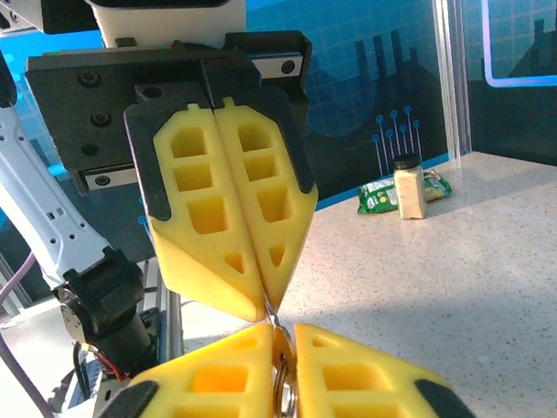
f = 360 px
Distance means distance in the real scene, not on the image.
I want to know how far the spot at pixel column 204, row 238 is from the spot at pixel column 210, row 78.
0.054 m
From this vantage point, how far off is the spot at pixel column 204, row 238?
0.097 m
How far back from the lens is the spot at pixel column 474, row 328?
0.367 m
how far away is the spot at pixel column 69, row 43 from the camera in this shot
0.591 m
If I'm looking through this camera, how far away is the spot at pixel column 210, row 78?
0.117 m
